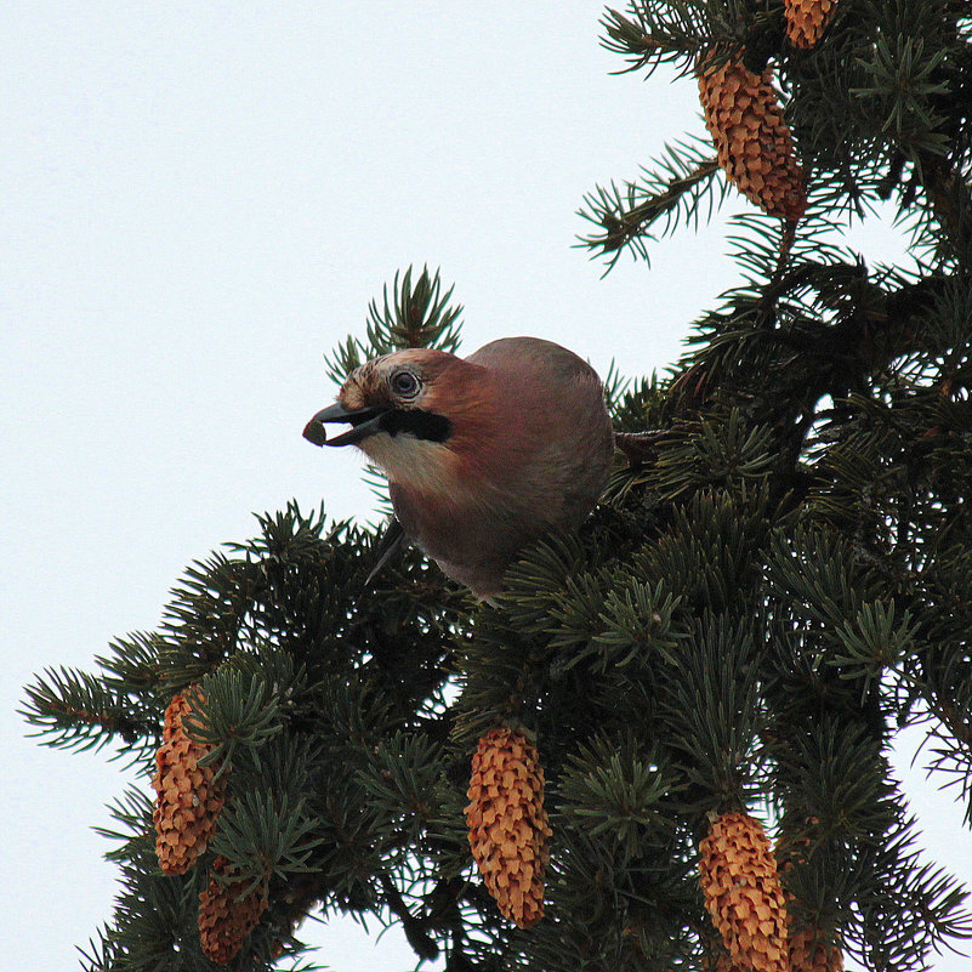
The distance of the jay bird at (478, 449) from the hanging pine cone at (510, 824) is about 204 mm.
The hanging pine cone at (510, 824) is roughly 27 mm across.
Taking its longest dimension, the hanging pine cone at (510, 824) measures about 69 mm.
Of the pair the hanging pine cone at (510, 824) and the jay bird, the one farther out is the jay bird.
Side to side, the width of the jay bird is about 104 mm.
